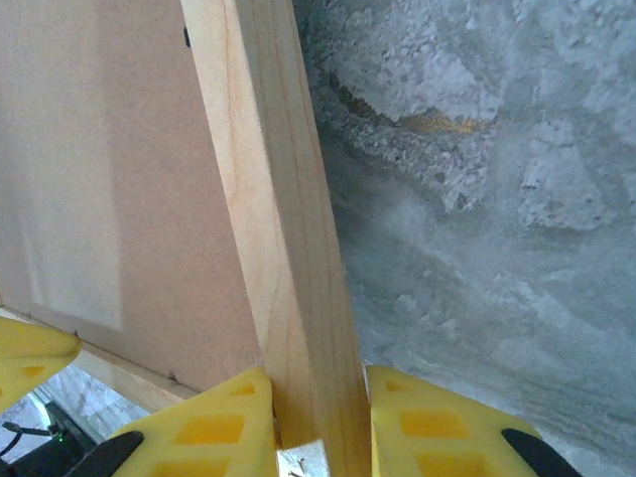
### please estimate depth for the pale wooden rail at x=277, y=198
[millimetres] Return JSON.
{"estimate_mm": 71}

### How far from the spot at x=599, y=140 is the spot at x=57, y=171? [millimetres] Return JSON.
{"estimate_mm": 207}

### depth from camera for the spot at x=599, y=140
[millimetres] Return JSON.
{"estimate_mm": 65}

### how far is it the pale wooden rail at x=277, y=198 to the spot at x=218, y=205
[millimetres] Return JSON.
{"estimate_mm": 41}

